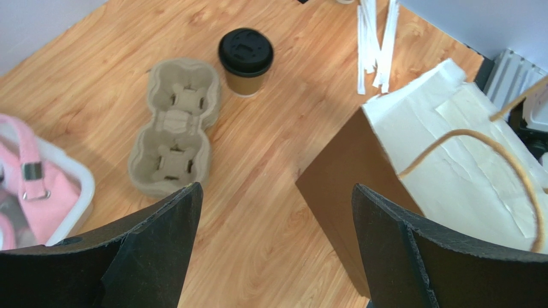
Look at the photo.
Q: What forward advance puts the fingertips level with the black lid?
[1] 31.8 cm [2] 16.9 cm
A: [1] 31.8 cm
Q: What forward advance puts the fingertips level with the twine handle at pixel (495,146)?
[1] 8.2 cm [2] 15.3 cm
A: [1] 8.2 cm
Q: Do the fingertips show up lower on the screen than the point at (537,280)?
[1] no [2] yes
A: [1] no
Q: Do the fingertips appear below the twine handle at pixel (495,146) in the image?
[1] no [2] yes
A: [2] yes
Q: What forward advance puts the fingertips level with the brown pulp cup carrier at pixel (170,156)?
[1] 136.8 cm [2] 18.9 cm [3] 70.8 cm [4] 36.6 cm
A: [2] 18.9 cm
